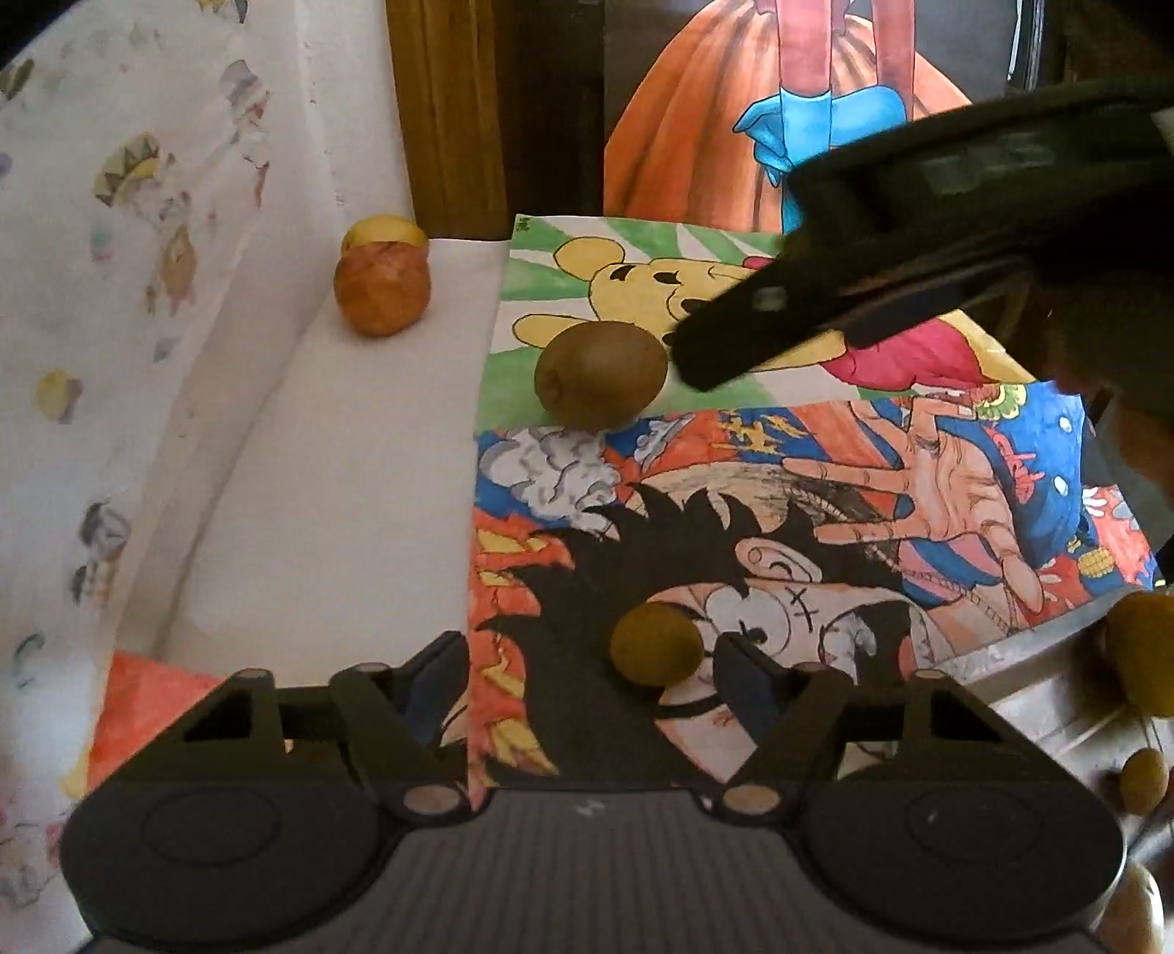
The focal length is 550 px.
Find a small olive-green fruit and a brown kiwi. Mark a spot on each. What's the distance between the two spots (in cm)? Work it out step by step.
Small olive-green fruit: at (656, 643), depth ≈ 16.3 cm
Brown kiwi: at (600, 375), depth ≈ 22.4 cm
Gap in the image plane ≈ 9.8 cm
Depth gap = 22.4 - 16.3 = 6.1 cm
Straight-line distance = √(gap in the image plane² + depth gap²) = √(9.8² + 6.1²) = 11.5 cm
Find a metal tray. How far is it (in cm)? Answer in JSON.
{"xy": [1028, 705], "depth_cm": 15.2}
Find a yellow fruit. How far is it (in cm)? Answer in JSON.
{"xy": [384, 232], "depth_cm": 31.9}
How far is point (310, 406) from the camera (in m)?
0.27
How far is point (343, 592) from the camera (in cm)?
19.8
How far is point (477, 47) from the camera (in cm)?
27.9
